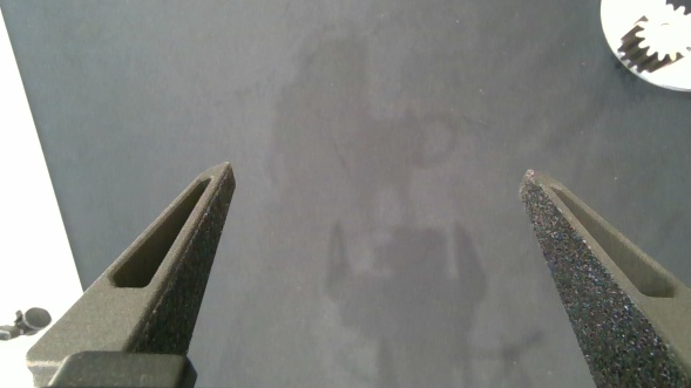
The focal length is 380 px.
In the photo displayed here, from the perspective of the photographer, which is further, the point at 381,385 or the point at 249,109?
the point at 249,109

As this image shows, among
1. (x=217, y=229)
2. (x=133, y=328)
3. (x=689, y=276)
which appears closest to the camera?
(x=133, y=328)

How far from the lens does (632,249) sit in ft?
0.292

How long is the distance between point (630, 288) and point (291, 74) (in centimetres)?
31.6

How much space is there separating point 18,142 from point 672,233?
60.1 cm

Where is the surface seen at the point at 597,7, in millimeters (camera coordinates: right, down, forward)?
(209, -155, 311)

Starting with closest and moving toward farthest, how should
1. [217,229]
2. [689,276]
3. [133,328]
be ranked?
[133,328], [217,229], [689,276]

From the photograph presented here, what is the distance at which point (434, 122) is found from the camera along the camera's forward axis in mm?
326

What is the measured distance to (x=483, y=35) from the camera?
1.060ft

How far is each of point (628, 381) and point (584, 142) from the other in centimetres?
28.2

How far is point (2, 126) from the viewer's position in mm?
384

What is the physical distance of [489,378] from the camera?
0.312m

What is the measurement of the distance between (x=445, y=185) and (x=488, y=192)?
36mm

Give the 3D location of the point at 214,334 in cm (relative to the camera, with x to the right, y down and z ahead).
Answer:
(-12.0, 12.8, 34.7)

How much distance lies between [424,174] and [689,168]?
0.206 m

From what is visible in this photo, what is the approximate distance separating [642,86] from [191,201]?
14.10 inches

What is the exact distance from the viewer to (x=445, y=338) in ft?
1.045

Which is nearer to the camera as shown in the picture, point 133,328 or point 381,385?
point 133,328

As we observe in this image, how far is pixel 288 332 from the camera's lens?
33.8 cm

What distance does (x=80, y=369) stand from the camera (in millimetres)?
61

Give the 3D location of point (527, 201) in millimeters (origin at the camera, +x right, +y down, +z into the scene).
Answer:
(59, 2, 123)

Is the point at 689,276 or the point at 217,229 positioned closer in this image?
the point at 217,229

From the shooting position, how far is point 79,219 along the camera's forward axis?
0.368 metres
